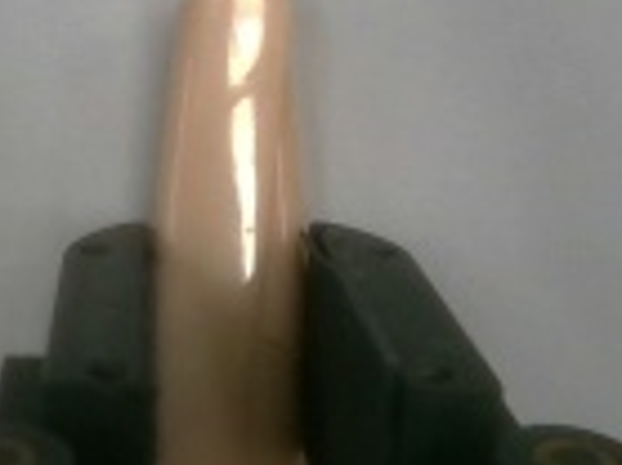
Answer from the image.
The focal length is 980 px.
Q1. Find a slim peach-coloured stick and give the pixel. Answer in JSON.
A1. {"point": [234, 82]}

